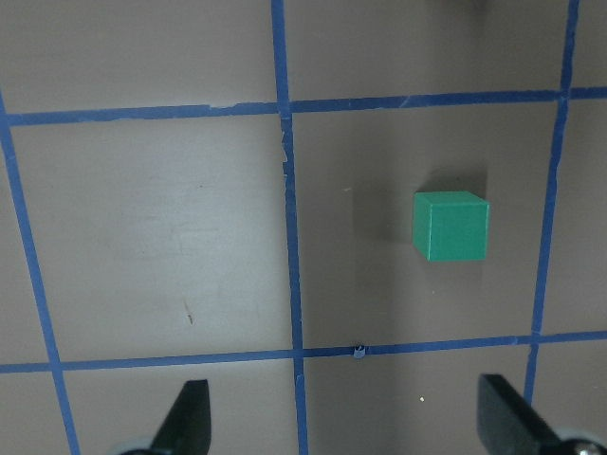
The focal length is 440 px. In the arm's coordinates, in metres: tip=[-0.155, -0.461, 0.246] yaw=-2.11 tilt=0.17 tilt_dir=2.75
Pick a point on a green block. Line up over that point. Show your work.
Green block: at (450, 226)
Where the gripper would land: (312, 216)
Error right in the image: about 0.113 m
Error up in the image: about 0.000 m
Image right, in the arm's axes = (cos(yaw), sin(yaw)) = (cos(-2.11), sin(-2.11)) = (-0.513, -0.858)
Image up, in the arm's axes = (-sin(yaw), cos(yaw)) = (0.858, -0.513)
Move = error right * image right + error up * image up = 0.113 * (-0.513, -0.858) + 0.000 * (0.858, -0.513) = (-0.058, -0.097) m
Target = tip + move = (-0.155, -0.461) + (-0.058, -0.097) = (-0.213, -0.558) m
Length of the move = sqrt((-0.058)^2 + (-0.097)^2) = 0.113 m
Lined up before moving (within 0.02 m)? 0.113 >= 0.02, so no
